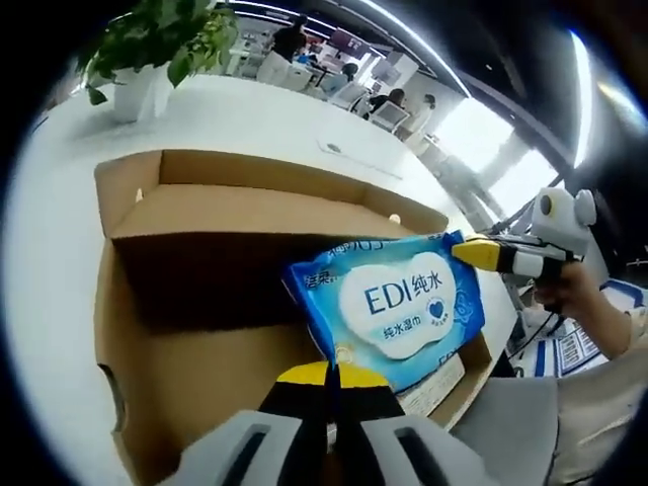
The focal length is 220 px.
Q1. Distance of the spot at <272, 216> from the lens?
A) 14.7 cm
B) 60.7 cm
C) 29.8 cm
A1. A) 14.7 cm

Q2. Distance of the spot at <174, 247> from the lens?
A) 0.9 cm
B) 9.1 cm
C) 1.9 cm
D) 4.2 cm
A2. B) 9.1 cm

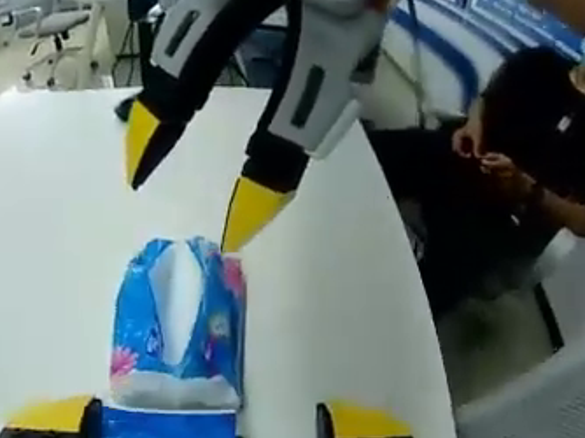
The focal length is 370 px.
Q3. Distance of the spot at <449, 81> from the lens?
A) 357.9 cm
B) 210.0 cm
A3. B) 210.0 cm

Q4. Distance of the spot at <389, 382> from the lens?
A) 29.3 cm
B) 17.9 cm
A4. A) 29.3 cm

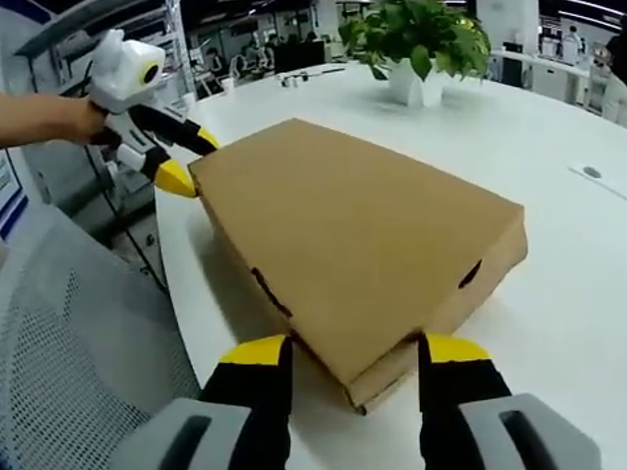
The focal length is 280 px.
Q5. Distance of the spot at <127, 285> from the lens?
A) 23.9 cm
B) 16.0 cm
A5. A) 23.9 cm

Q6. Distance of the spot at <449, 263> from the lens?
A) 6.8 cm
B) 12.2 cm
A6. B) 12.2 cm

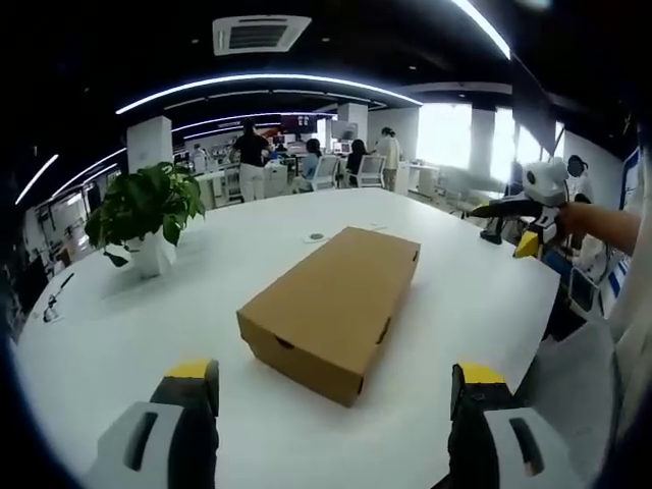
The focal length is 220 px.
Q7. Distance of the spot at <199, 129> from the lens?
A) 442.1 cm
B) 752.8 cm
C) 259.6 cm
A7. A) 442.1 cm

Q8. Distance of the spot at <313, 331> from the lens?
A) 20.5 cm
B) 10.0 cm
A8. A) 20.5 cm

